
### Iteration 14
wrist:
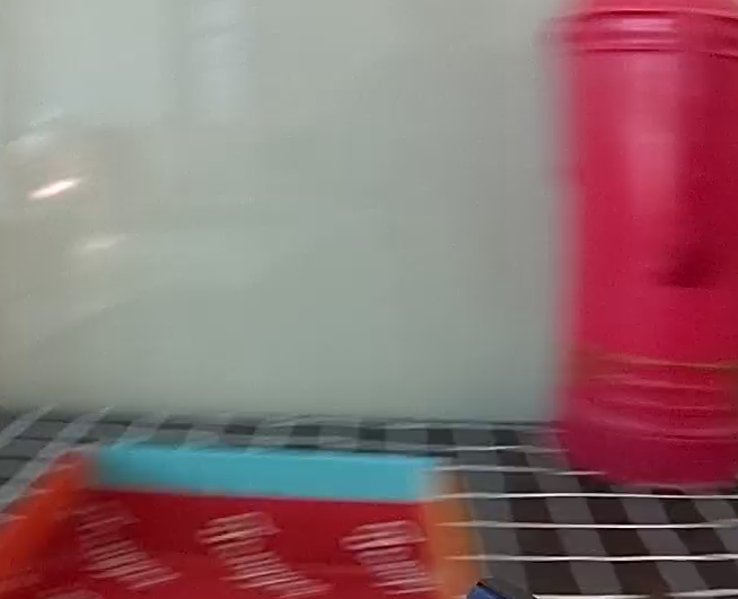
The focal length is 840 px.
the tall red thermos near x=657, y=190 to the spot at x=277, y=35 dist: 29.7 cm.
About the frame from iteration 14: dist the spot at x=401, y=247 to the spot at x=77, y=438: 26.9 cm.

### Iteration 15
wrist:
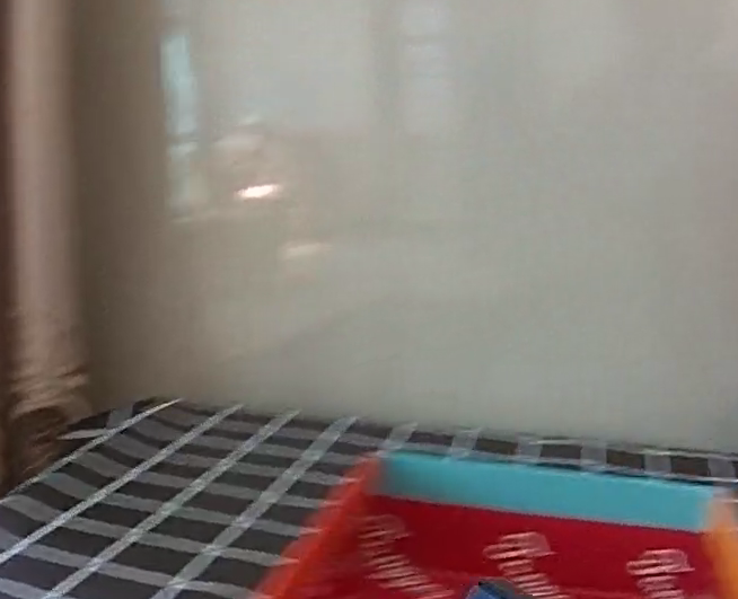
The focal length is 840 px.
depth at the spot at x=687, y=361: 59.3 cm.
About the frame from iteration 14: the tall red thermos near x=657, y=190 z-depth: 45.4 cm.

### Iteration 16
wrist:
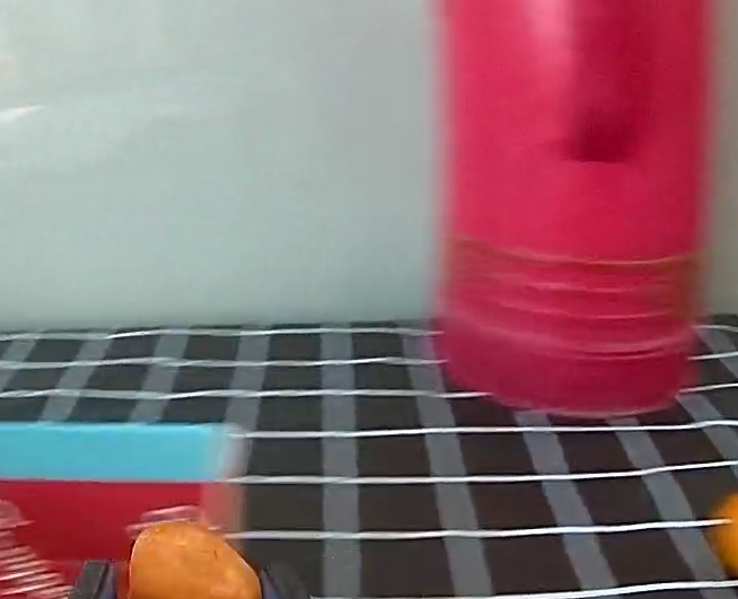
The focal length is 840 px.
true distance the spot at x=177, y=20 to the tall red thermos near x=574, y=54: 24.4 cm.
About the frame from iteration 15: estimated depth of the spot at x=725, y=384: 58.7 cm.
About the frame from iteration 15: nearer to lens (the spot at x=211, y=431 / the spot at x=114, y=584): The spot at x=114, y=584.
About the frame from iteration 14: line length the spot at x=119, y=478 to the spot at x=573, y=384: 29.6 cm.
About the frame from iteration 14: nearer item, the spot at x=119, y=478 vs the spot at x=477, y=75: The spot at x=119, y=478.
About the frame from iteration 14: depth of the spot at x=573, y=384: 52.9 cm.
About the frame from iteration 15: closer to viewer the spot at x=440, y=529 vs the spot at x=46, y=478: The spot at x=440, y=529.
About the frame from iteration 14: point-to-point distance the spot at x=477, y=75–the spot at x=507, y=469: 27.9 cm.
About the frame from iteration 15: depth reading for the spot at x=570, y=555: 36.7 cm.
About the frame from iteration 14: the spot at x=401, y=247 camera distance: 61.7 cm.
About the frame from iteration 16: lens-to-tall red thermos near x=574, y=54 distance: 32.7 cm.
